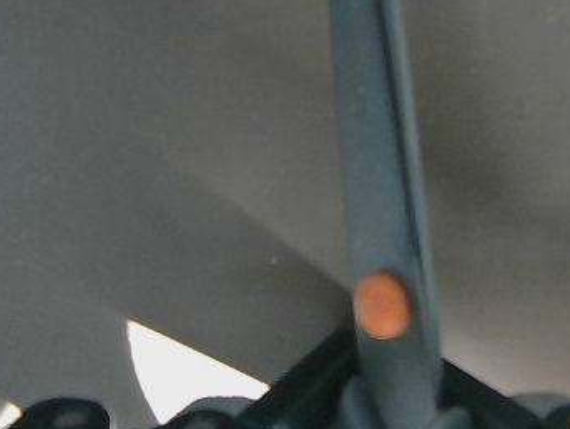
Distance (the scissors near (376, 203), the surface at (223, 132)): 0.029 m
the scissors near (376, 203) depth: 0.126 m
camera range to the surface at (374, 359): 0.130 m
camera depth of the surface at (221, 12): 0.126 m
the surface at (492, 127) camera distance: 0.128 m
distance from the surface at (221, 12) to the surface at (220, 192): 0.031 m
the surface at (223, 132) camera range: 0.132 m
